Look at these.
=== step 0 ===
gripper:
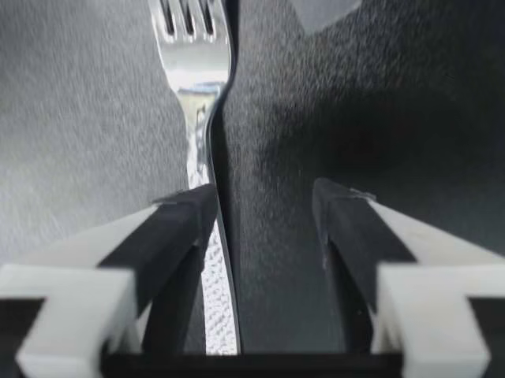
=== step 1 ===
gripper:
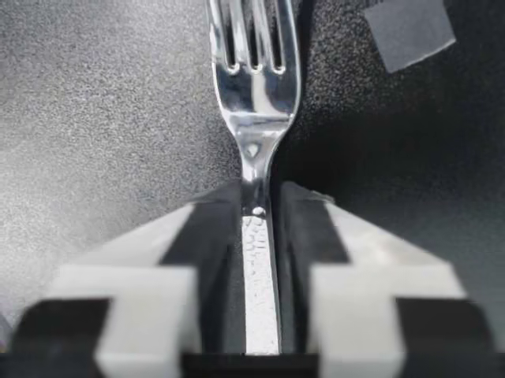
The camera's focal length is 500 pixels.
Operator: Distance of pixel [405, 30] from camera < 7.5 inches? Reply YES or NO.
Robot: YES
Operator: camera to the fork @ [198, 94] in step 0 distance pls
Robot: 6.7 inches
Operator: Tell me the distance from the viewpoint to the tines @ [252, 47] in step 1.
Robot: 5.3 inches
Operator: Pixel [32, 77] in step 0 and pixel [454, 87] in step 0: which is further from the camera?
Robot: pixel [32, 77] in step 0
